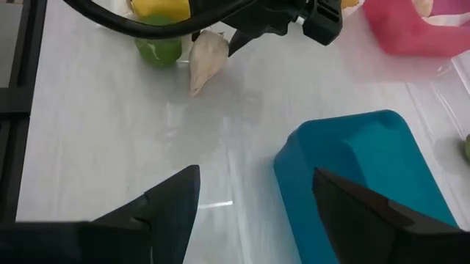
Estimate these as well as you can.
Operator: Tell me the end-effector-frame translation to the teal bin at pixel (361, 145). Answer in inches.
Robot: right by 5.2 in, down by 2.1 in, forward by 6.0 in
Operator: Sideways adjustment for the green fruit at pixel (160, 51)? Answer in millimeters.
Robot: left by 84 mm
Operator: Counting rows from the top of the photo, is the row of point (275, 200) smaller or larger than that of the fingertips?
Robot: larger
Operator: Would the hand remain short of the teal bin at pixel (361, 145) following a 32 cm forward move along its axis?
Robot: nope
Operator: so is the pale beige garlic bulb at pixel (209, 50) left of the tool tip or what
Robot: yep
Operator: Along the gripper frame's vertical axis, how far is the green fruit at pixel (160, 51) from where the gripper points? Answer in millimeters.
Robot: up by 49 mm
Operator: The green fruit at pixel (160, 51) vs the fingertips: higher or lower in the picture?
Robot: higher
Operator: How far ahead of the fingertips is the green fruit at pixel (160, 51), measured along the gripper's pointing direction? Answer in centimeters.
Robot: roughly 14.4 cm
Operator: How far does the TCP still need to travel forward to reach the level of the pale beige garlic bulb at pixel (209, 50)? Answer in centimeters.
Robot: roughly 15.4 cm
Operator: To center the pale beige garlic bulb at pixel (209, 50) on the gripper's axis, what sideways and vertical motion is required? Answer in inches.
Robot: left by 1.5 in, up by 2.0 in
